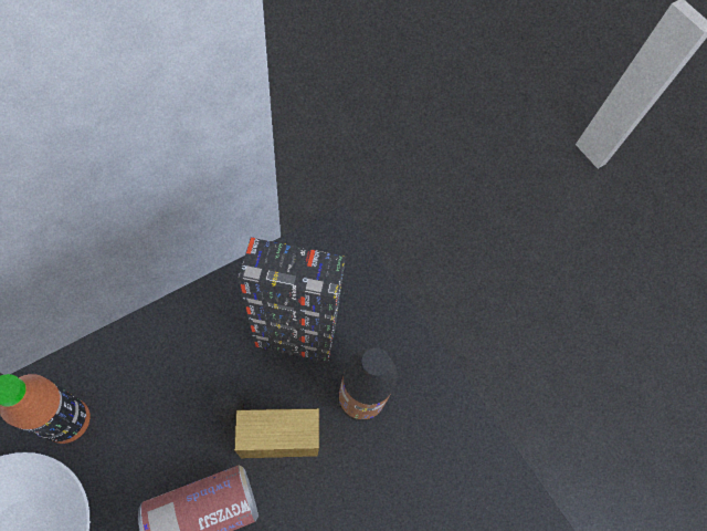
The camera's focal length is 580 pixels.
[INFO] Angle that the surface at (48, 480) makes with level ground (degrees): 39
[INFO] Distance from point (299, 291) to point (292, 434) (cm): 19.7
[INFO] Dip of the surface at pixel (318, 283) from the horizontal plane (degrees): 0
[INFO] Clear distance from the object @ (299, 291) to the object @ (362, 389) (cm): 3.5
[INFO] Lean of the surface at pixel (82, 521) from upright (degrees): 45
